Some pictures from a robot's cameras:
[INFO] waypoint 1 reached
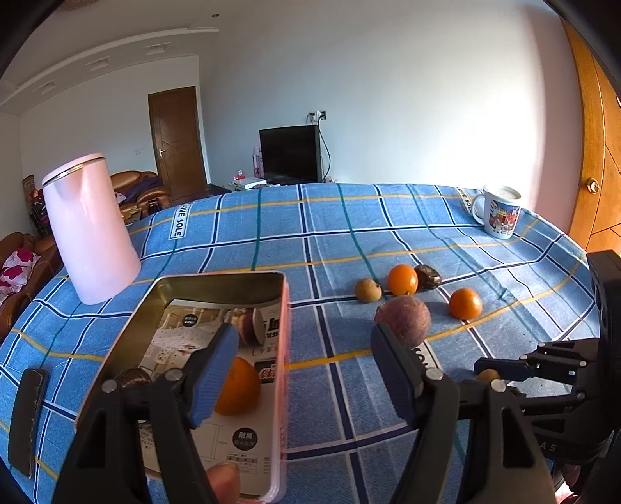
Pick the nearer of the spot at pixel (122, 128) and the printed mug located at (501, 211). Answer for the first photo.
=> the printed mug located at (501, 211)
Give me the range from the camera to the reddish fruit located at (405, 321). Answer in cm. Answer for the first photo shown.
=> 17.2 centimeters
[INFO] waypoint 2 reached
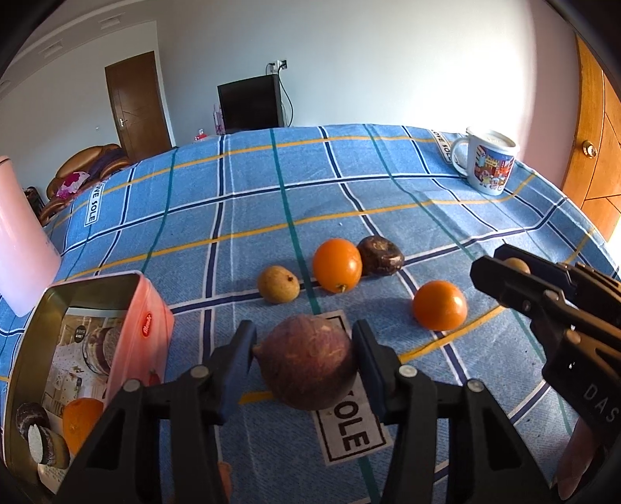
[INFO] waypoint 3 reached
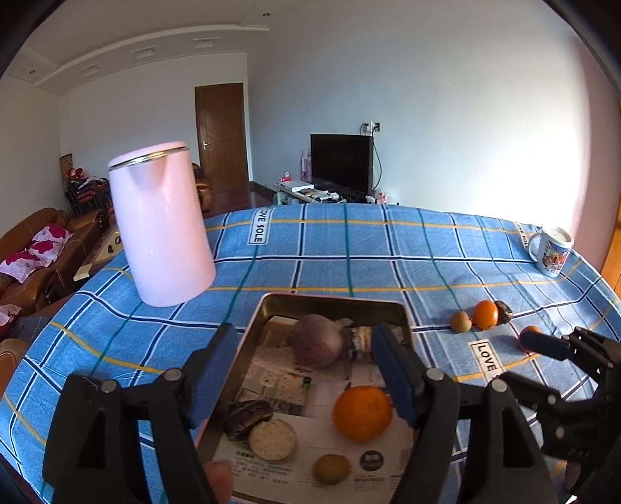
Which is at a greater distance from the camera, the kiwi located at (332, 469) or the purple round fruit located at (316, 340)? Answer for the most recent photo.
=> the purple round fruit
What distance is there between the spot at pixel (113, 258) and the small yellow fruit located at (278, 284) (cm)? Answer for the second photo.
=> 21.9 centimeters
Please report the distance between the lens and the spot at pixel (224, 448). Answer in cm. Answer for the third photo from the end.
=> 11.5 centimeters
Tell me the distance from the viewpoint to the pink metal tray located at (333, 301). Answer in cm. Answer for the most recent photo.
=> 23.9 centimeters
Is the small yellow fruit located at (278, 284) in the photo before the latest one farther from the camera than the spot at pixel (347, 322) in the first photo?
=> nope
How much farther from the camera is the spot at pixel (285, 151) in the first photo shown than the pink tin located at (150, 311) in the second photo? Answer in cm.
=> 167.4 centimeters
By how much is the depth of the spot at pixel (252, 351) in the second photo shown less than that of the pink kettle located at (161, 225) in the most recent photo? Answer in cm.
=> 15.6 centimeters
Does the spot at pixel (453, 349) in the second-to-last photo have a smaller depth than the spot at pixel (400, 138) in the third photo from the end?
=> yep
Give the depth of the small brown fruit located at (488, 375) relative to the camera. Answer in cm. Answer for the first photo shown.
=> 13.2 centimeters
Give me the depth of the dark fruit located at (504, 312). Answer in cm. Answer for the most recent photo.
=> 23.1 centimeters
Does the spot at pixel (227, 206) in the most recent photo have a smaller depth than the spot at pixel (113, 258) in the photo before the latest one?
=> nope
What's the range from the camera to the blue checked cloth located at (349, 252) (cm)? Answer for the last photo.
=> 39.5 centimeters
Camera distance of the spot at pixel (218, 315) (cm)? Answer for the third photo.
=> 27.6 centimeters
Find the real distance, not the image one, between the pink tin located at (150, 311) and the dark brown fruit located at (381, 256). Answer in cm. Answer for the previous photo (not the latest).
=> 16.5 centimeters
